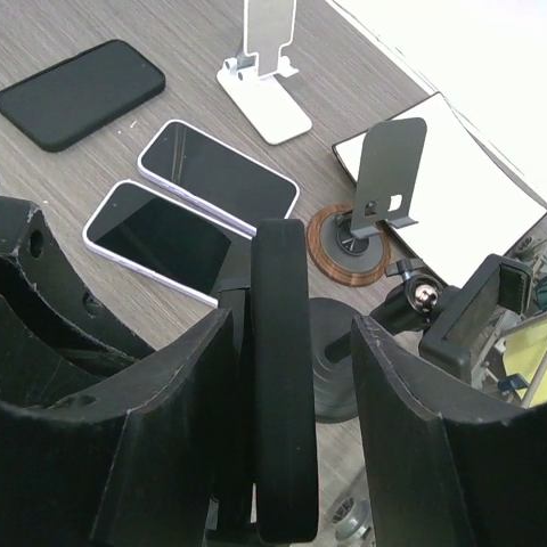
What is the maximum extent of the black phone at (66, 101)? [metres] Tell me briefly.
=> Around 0.149 m long.
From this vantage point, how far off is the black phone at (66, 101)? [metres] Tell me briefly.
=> It's about 0.416 m away.
